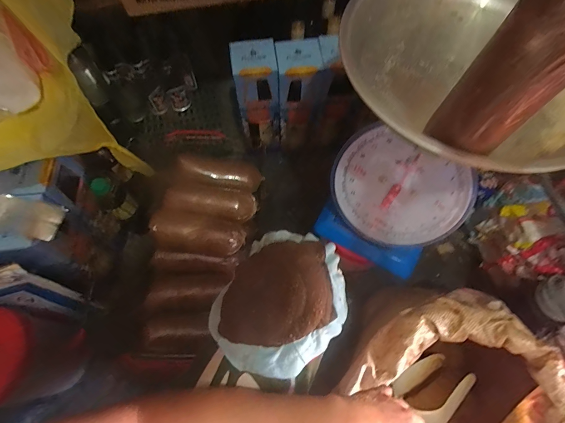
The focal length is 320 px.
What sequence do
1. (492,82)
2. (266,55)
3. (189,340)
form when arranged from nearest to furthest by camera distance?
(492,82)
(189,340)
(266,55)

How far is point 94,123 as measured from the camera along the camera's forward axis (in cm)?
46.1

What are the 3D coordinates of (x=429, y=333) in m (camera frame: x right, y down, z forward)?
(0.223, 0.186, 0.479)

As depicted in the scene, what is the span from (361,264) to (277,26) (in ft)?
2.217

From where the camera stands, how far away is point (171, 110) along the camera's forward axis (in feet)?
3.203

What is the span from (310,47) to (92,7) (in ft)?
1.385

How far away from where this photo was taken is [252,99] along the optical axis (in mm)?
730

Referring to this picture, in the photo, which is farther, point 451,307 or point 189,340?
point 189,340

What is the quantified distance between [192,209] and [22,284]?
31.4 cm

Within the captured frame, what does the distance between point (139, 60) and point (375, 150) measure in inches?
27.79

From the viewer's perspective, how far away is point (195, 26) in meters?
0.819

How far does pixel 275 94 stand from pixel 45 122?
0.436 meters

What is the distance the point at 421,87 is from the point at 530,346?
1.287 ft

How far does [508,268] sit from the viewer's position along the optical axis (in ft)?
2.245

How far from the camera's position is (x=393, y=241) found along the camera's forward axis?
0.542 metres

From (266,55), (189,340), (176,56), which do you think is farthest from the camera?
(176,56)

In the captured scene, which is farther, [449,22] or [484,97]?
[449,22]

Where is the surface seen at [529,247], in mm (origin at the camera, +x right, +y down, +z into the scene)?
(497, 73, 635)

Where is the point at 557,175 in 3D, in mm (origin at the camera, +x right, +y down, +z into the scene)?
(475, -62, 545)

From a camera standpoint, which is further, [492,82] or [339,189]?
[339,189]

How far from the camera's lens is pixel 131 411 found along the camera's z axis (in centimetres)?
28.7

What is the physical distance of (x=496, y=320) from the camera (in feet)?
1.553

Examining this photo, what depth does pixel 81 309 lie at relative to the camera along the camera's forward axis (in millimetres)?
706
